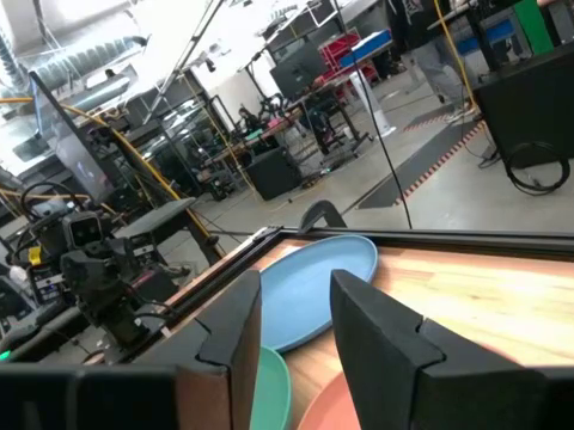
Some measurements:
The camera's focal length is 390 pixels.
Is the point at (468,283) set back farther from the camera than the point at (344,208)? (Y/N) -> N
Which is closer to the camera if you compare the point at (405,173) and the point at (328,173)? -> the point at (405,173)
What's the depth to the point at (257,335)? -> 8 centimeters
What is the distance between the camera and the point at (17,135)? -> 407 centimeters
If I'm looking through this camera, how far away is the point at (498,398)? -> 4 centimeters
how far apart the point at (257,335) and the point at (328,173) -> 457 centimeters
